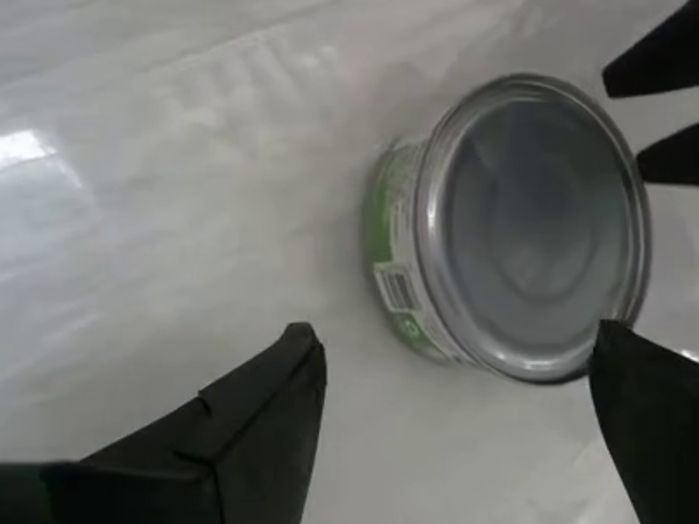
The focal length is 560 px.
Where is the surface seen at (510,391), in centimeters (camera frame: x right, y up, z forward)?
(5.2, -4.2, 17.8)

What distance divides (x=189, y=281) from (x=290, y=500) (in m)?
0.07

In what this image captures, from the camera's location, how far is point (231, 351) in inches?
5.64

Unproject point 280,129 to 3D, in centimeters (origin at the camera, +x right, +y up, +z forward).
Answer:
(-1.8, 3.5, 15.2)

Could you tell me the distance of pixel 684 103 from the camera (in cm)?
22.6

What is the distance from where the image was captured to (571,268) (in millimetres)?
143

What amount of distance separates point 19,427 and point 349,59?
0.12 meters

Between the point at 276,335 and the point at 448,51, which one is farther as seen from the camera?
the point at 448,51

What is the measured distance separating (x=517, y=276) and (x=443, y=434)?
5.9cm

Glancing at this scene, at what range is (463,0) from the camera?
0.18 metres

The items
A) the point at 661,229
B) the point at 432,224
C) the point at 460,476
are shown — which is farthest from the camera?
the point at 661,229

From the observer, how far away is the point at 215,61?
0.15 m

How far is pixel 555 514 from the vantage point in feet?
0.60

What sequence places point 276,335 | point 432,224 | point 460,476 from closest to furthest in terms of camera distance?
point 432,224
point 276,335
point 460,476

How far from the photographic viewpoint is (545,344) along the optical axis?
13.6 cm

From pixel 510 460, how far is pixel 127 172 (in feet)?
0.46

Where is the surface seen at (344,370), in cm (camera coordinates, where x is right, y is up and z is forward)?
(-0.1, -3.0, 15.5)

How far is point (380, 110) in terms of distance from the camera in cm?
16.5

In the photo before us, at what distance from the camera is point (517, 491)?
177 mm

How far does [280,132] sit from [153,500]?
116 millimetres

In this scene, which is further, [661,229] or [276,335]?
[661,229]

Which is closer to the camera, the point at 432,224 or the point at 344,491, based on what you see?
the point at 432,224

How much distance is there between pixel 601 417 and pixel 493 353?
1.44 inches
